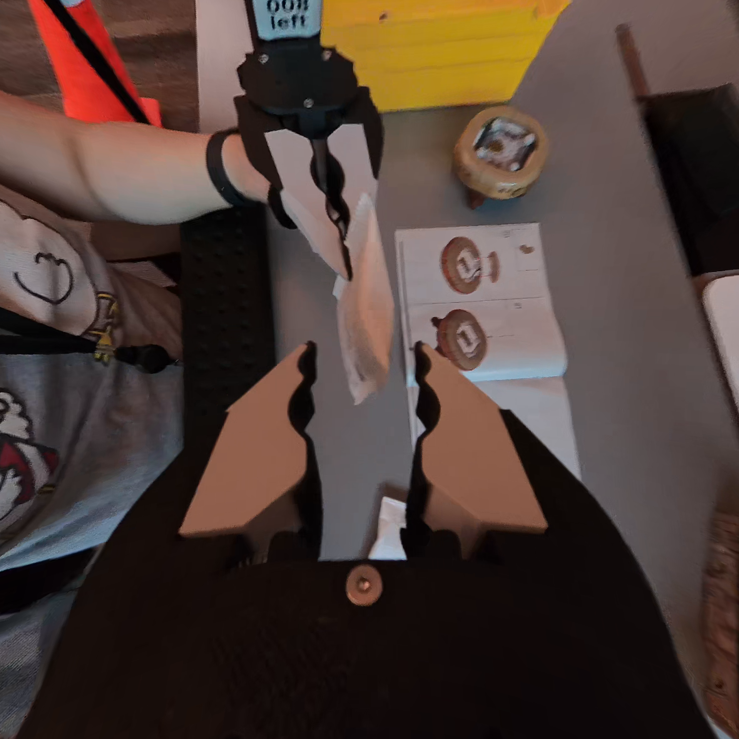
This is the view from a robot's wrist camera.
I'd like the distance from the camera to the point at [134, 435]. Report lengths in centimetres. Leave out the unit.
31.9
I need the actual distance from the point at [127, 523] to the point at [683, 353], not the on-screen one. Report lengths in centimetres. Leave out the unit.
50.6
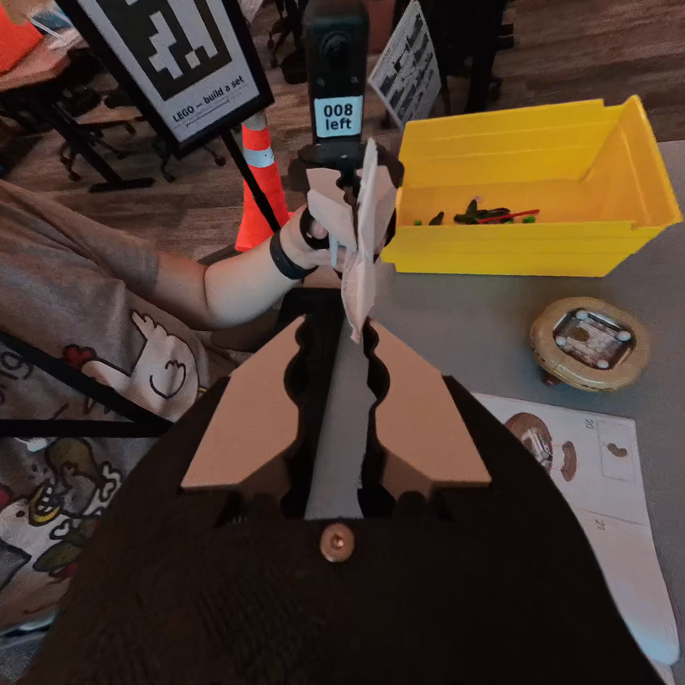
I'd like the distance from the camera to the point at [47, 261]. Report lengths in centimetres. Leave out the unit.
28.4
I need the actual distance from the point at [325, 373] to the point at [490, 98], not the on-screen one. Report lengths in centimetres. Leave out the unit.
213.7
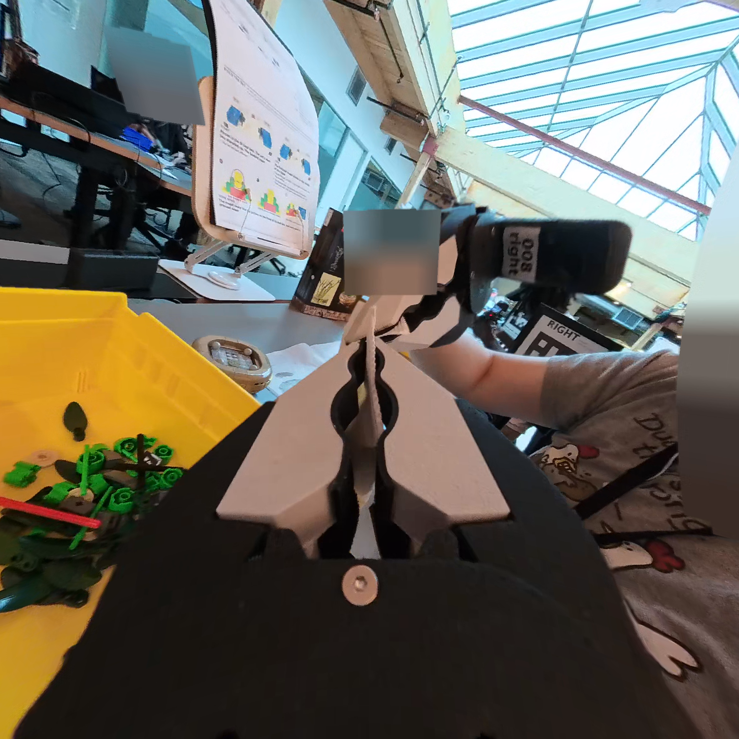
I'd like the distance from the camera to the point at [13, 347]. Report lengths in centimetres. Leave out the unit.
24.1
I need the actual distance from the point at [535, 494] to the point at [109, 286], not the on-screen one. Report lengths in centimetres. Leave out the unit.
59.4
